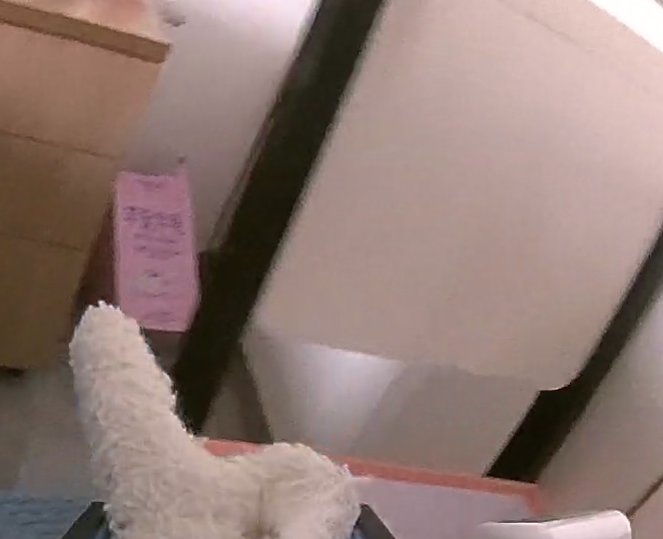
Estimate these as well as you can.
What's the depth of the spot at pixel <484, 416> in this frame? -> It's roughly 730 mm from the lens.
what depth is the spot at pixel <25, 393> at -> About 1113 mm.
Please tell me the depth of the spot at pixel <258, 189> as seen from the camera. -> The spot at pixel <258, 189> sits about 416 mm away.
